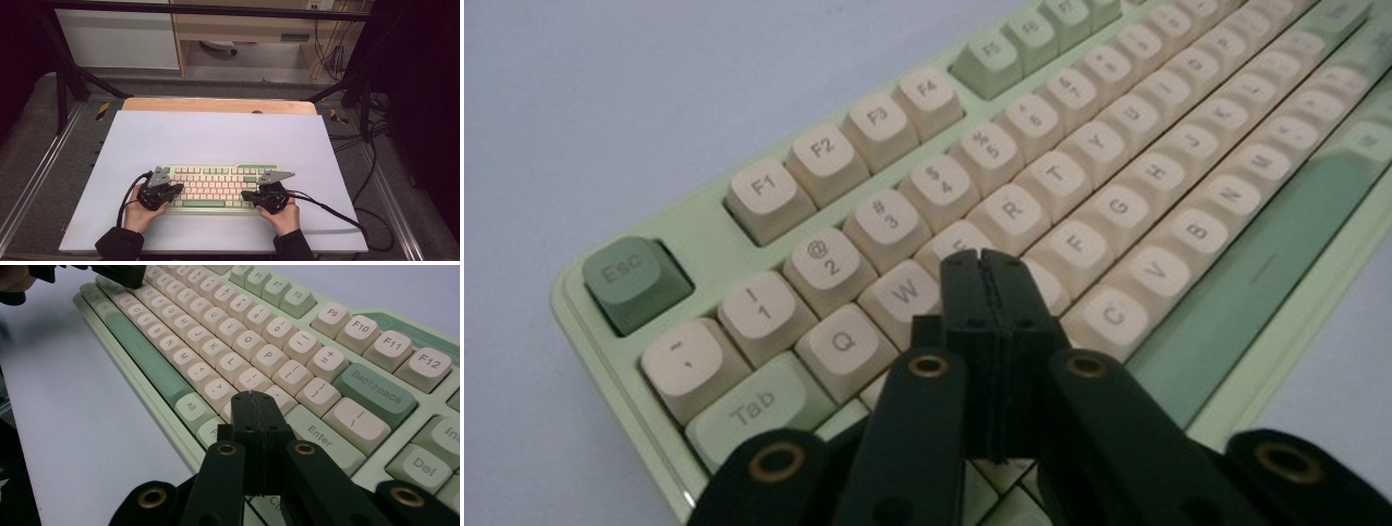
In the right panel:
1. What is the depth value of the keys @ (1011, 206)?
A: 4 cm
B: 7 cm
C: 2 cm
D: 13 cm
D
